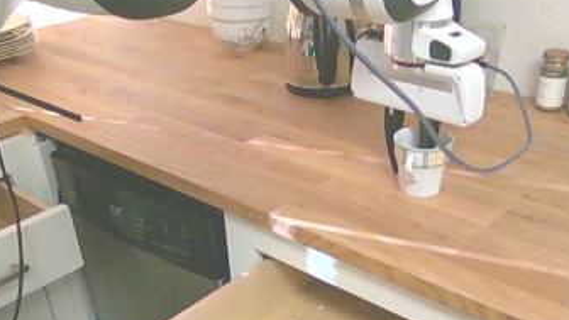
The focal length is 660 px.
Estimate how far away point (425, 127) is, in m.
0.88
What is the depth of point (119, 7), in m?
0.42
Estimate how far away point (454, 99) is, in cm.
82.7
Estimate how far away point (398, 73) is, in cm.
87.8
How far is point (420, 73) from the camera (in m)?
0.85
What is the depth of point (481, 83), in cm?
82.2
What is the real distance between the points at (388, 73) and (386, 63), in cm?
1.4
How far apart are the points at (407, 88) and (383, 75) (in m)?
0.04
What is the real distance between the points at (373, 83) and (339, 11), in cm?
16.2
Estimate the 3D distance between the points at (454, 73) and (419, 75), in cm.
6.3
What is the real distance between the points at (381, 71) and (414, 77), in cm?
5.5
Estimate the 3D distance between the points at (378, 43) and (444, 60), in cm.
13.2
